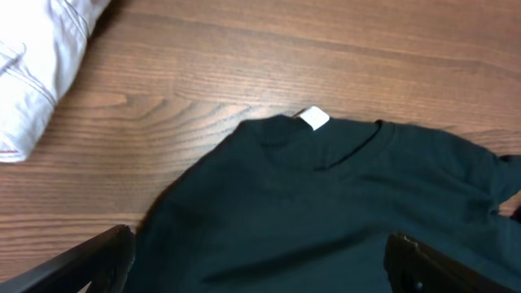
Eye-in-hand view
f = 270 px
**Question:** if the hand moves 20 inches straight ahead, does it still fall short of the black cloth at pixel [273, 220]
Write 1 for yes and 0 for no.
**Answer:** 0

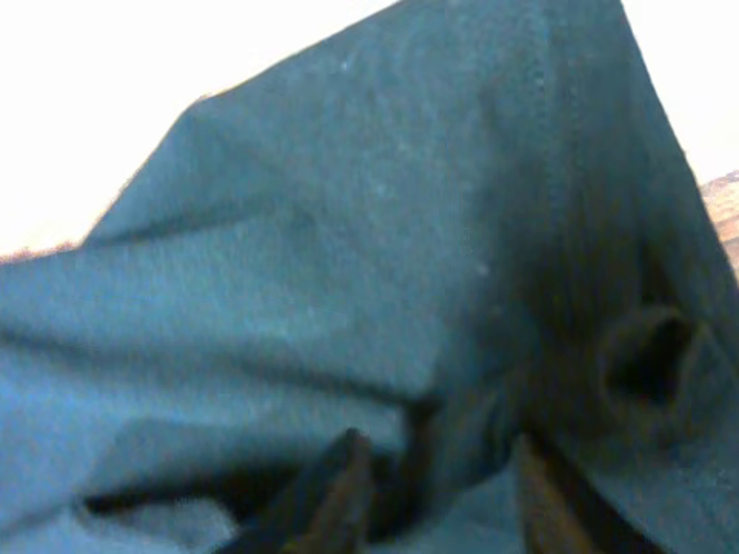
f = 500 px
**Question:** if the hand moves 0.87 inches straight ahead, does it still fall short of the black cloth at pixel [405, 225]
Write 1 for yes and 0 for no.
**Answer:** 1

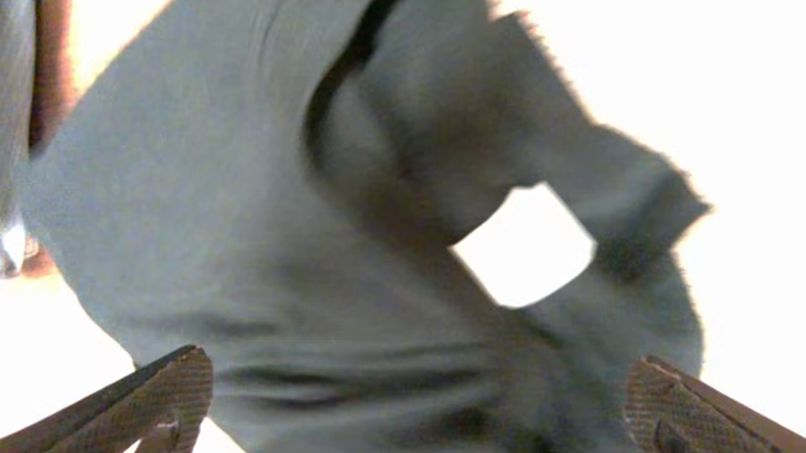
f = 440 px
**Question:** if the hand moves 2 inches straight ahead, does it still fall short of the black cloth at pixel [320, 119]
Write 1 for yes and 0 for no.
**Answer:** 1

